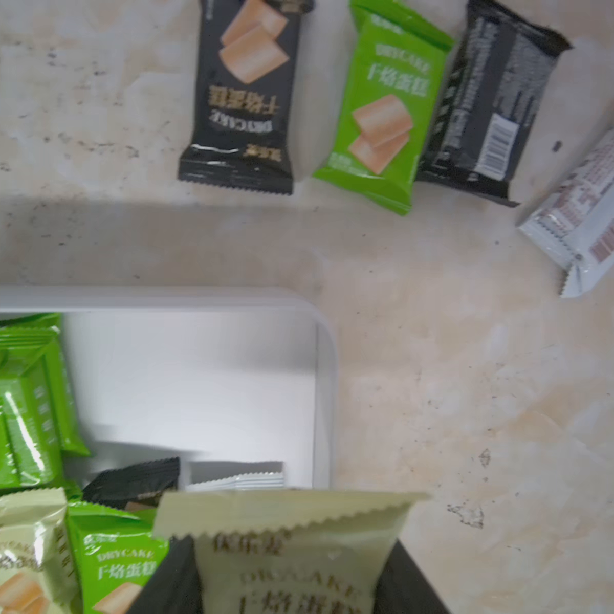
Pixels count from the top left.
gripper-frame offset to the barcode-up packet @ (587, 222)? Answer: 15.2 cm right, 5.1 cm up and 11.9 cm forward
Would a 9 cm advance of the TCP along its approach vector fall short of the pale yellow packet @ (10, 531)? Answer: no
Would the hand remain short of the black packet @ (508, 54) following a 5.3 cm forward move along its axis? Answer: yes
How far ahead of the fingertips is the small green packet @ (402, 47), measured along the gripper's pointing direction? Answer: 12.8 cm
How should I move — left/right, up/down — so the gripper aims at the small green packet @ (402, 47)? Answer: 5.0 cm right and 12.1 cm up
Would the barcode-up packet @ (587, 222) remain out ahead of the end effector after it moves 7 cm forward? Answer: yes
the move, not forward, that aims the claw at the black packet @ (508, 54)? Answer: 10.0 cm right and 11.9 cm up
